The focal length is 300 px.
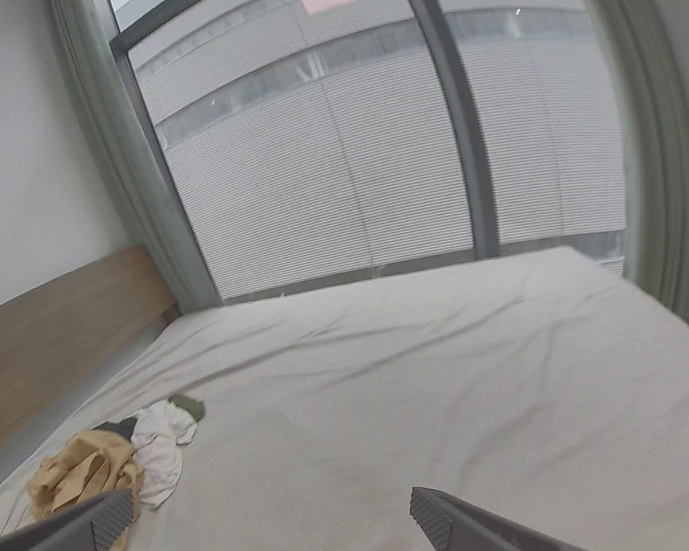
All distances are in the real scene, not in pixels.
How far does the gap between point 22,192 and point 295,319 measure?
130.1 cm

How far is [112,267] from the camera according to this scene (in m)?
1.155

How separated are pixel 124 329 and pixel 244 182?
0.918 meters

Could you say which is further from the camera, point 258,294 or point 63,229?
point 258,294

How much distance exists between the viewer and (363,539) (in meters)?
0.307

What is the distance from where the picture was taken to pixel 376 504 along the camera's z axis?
1.181 feet

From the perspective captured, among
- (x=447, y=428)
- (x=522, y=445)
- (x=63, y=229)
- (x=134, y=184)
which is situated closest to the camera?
(x=522, y=445)

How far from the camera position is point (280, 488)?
1.339 ft

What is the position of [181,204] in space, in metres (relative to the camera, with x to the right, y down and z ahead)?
(-0.848, -0.414, 1.459)

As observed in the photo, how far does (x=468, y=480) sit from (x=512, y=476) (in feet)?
0.219

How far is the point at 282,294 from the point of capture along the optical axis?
1556 mm

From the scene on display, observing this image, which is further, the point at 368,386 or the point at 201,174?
the point at 201,174

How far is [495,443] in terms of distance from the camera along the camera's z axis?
1.396ft

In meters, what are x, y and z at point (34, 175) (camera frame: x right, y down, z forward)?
(-1.299, -0.541, 0.871)

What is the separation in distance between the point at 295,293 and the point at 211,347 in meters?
0.615

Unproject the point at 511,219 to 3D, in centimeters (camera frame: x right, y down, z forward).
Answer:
(72.1, -26.0, 127.2)

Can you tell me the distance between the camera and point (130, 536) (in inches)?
11.88

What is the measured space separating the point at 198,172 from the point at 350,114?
80.0 cm

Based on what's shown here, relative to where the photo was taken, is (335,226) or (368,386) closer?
(368,386)

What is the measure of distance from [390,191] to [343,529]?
1.306 metres

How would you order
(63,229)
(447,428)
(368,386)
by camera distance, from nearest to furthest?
(447,428) → (368,386) → (63,229)

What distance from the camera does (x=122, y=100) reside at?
3.770 ft

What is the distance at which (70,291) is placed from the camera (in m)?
0.898
